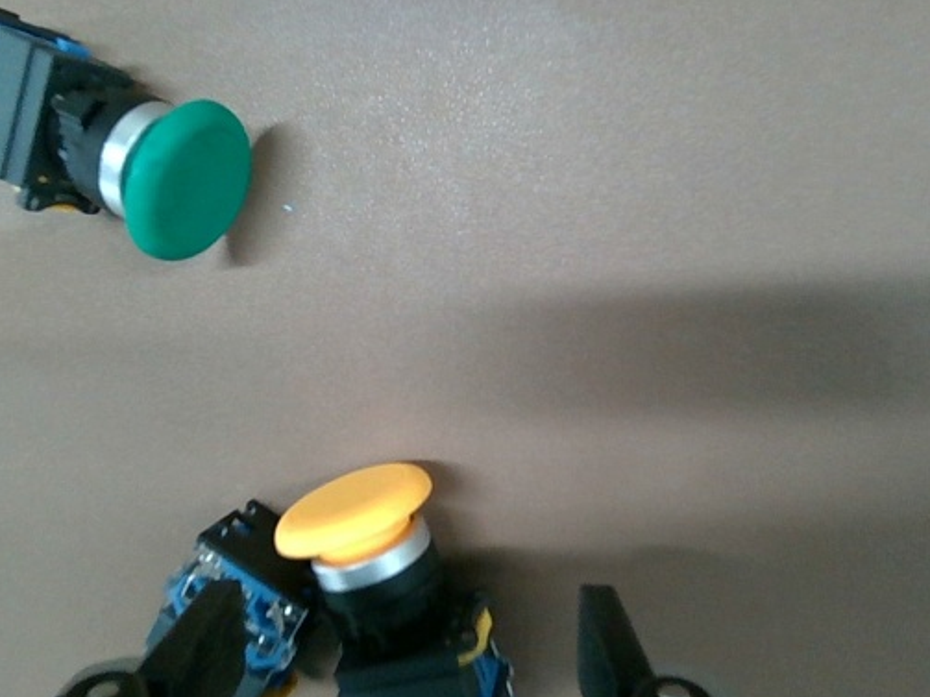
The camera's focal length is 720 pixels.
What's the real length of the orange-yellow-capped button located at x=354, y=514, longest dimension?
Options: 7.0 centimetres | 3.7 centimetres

3.7 centimetres

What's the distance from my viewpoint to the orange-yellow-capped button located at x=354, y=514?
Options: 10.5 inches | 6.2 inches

6.2 inches

